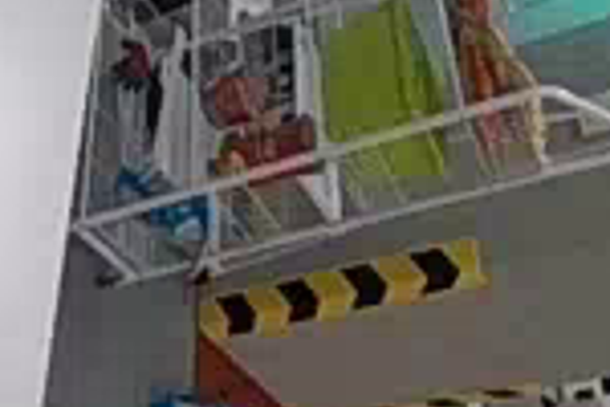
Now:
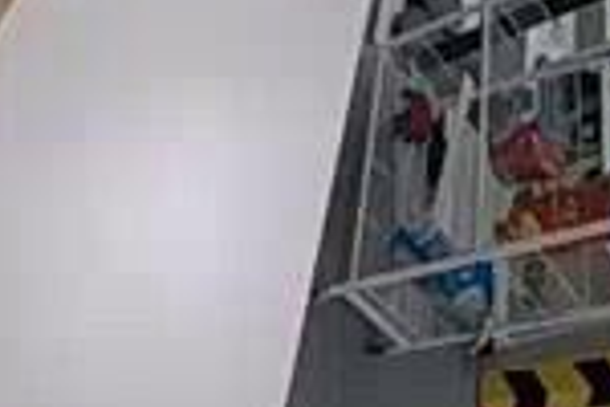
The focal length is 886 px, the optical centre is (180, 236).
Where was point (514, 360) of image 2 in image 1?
[226, 285]
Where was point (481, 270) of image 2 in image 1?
[197, 204]
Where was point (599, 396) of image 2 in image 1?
[297, 313]
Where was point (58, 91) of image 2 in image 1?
out of view
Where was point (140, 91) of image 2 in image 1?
out of view
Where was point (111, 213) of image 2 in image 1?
out of view
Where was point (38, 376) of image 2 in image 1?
out of view
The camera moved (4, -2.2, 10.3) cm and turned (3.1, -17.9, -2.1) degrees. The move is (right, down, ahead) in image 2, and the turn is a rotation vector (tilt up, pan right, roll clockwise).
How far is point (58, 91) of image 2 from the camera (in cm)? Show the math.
In image 1: out of view, so can't triangulate
Depth ≈ 37.5 cm
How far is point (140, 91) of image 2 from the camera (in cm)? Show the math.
In image 1: out of view, so can't triangulate
Depth ≈ 41.2 cm
